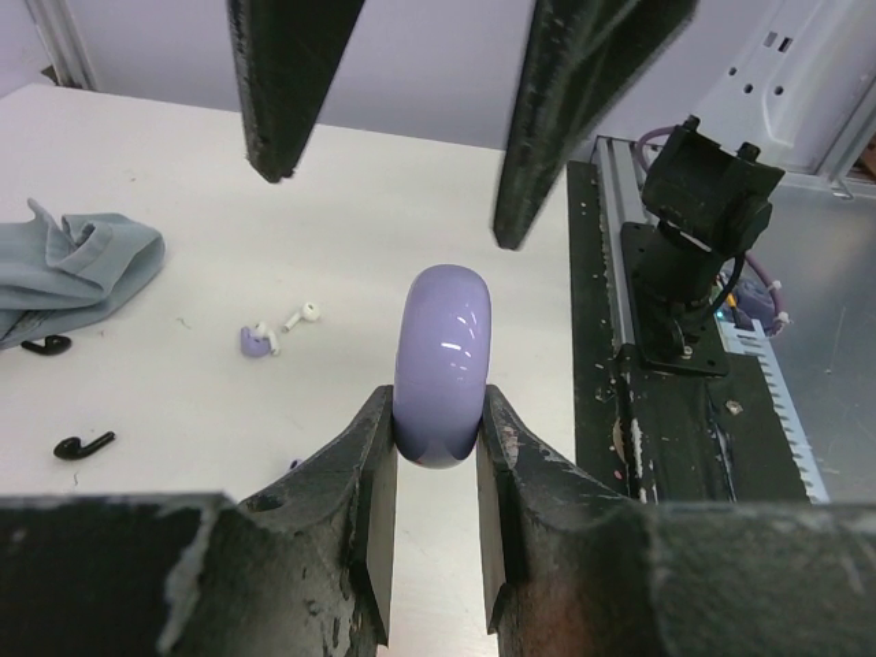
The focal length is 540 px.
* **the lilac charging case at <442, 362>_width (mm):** 19
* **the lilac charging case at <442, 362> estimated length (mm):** 46
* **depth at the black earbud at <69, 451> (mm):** 323
